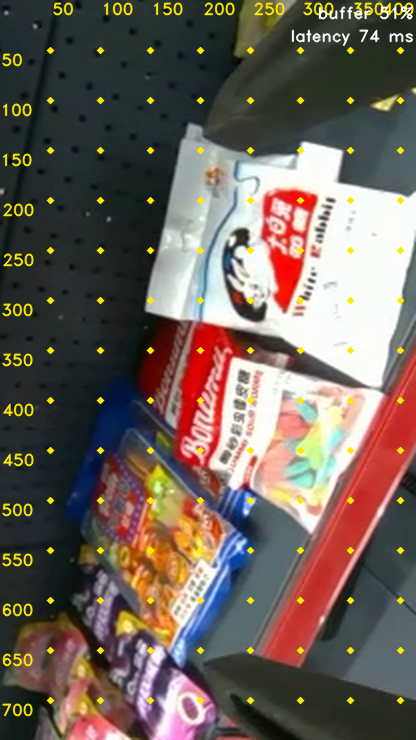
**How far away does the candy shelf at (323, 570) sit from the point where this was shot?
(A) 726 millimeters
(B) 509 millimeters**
B

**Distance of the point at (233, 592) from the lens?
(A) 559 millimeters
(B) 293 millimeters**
A

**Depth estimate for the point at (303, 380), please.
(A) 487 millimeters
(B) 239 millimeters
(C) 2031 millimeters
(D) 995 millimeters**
A

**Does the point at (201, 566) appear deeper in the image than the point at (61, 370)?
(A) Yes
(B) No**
B

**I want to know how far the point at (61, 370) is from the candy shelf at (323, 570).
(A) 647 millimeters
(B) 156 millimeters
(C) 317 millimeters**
C

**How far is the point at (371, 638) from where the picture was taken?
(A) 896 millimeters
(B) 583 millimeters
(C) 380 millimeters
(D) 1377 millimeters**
A

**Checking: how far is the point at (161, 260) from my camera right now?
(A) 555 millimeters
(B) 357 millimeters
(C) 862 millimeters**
A

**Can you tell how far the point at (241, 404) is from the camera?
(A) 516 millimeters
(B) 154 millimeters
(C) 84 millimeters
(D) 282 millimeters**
A

